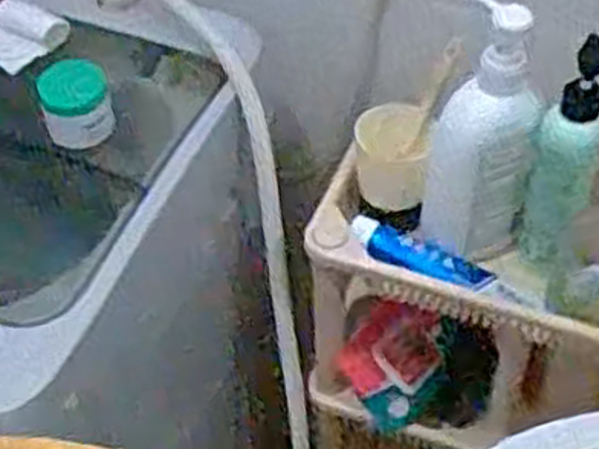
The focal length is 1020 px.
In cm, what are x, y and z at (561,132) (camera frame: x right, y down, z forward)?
(20.9, -7.4, 83.3)

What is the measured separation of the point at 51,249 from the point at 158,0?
258 mm

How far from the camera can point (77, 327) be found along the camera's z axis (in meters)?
0.794

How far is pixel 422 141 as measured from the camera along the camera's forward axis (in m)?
0.894

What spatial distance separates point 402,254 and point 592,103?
214 mm

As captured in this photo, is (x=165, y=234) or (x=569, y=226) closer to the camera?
(x=569, y=226)

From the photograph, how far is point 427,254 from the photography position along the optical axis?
91.2 centimetres

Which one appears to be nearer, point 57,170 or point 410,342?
point 57,170

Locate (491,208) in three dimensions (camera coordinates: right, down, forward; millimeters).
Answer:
(166, -14, 899)

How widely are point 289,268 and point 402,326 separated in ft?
0.421

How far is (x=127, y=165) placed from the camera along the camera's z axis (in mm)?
891

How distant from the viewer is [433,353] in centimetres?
103.9

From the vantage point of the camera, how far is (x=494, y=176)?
88.1 centimetres

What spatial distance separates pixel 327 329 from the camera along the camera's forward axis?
3.473 ft

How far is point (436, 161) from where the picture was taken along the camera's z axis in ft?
2.938

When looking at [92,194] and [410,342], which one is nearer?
[92,194]

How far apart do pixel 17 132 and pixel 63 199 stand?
7.7 cm

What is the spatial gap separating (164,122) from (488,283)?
31.8cm

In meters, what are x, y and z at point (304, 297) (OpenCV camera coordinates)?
(0.005, 0.074, 1.044)

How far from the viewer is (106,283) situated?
80.0 centimetres

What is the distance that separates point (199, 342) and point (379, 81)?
0.344m
